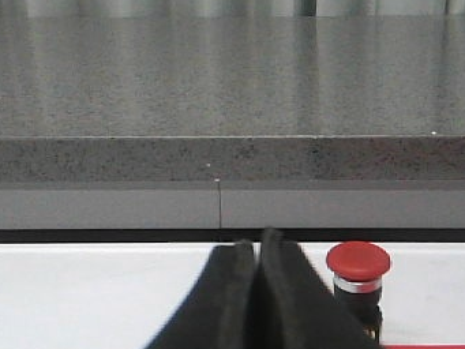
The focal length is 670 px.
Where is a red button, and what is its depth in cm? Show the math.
Location: (355, 261)
Endpoints: (326, 261), (390, 261)
Apparent span = 390 - 326 = 64 px
True span ≈ 3.7 cm
Depth = focal length * true span / apparent span = 670 * 3.7 / 64 = 38.7 cm
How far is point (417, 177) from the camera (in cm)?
54.8
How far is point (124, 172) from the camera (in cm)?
55.9
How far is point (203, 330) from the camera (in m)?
0.09
